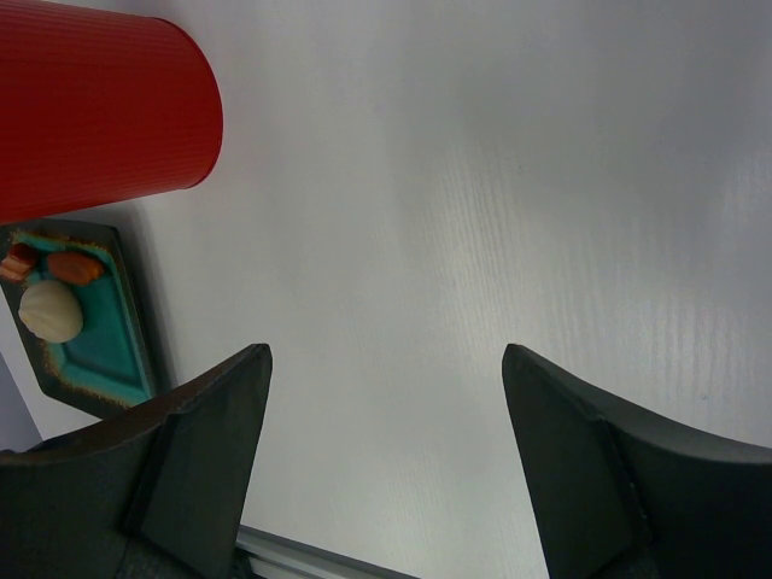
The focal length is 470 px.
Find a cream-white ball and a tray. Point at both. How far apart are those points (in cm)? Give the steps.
Cream-white ball: pixel (50, 308), depth ≈ 41.8 cm
Tray: pixel (100, 373), depth ≈ 45.8 cm
Gap across the image ≈ 6.8 cm
Depth gap = 45.8 - 41.8 = 4.0 cm
Distance = sqrt(gap across the image^2 + depth gap^2) = sqrt(6.8^2 + 4.0^2) = 7.9 cm
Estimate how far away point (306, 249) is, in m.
0.29
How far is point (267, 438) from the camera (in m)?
0.38
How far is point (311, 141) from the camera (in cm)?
26.7
